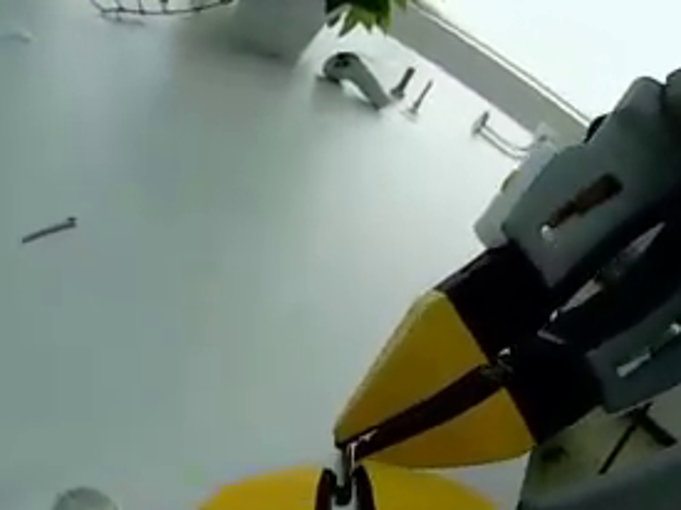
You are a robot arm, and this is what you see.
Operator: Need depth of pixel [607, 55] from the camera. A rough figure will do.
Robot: 199 cm
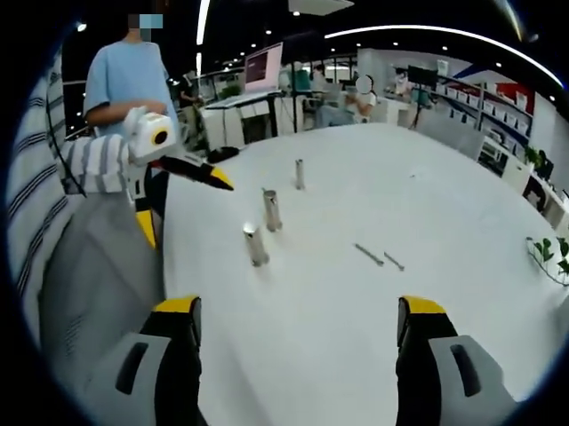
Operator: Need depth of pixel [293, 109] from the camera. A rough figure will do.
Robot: 179 cm
